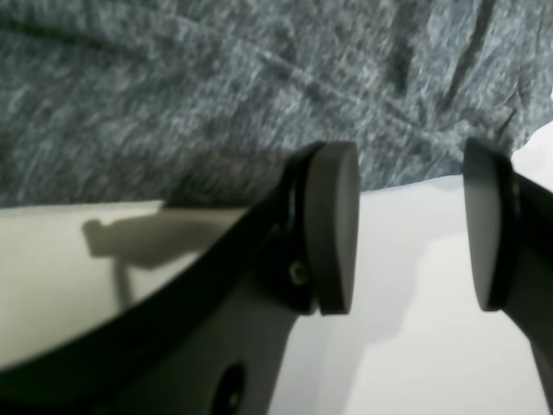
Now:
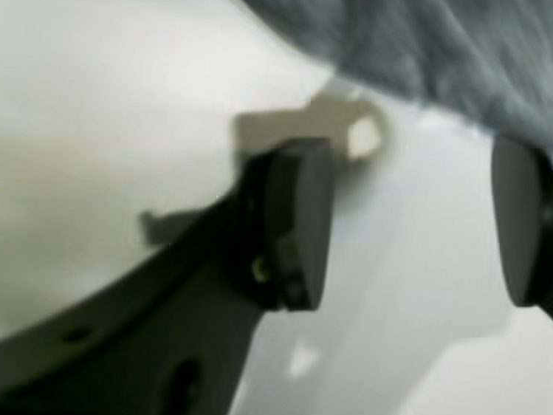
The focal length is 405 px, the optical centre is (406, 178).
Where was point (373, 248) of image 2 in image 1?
hidden
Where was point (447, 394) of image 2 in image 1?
out of view
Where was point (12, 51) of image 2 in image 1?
out of view
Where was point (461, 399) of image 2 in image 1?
out of view
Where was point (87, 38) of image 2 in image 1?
out of view
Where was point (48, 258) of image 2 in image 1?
out of view
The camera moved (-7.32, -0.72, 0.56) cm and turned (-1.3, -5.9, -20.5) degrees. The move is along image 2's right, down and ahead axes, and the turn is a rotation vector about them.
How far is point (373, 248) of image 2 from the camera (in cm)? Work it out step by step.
Same point in image 1: hidden, so can't triangulate
Estimated depth ≈ 15.8 cm
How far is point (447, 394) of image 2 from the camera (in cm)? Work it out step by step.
Same point in image 1: out of view, so can't triangulate
Estimated depth ≈ 19.8 cm
